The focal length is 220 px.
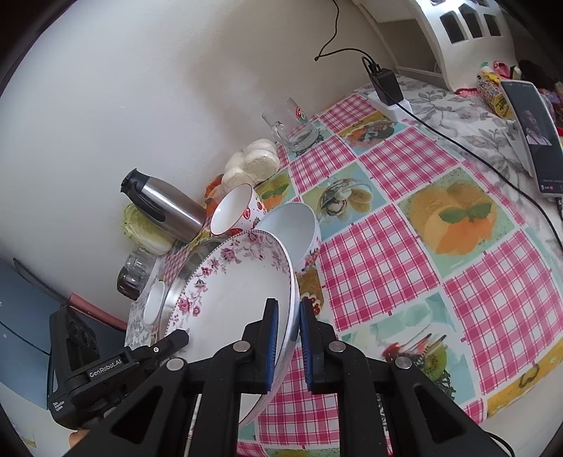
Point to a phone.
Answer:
(535, 137)

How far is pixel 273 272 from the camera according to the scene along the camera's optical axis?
0.180 metres

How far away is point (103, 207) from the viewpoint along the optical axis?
65.4 centimetres

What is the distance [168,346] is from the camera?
17.2 centimetres

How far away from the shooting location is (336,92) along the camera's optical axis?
514mm

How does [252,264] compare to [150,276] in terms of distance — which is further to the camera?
[150,276]

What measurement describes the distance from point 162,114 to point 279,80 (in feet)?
1.177

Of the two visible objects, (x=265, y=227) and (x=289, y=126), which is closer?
(x=265, y=227)

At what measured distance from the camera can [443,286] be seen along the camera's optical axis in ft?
0.554

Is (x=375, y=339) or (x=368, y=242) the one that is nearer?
(x=375, y=339)

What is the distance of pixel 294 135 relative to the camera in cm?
42.8

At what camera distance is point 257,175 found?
46.7cm

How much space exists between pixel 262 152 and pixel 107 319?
5.889ft

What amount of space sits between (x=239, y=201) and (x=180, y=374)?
15.71 inches

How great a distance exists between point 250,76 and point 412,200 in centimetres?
53.9

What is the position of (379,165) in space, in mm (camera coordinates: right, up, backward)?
(145, 127, -295)

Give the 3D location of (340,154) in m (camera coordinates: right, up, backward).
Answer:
(0.100, 0.171, -0.360)

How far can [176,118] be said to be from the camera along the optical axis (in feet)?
1.650
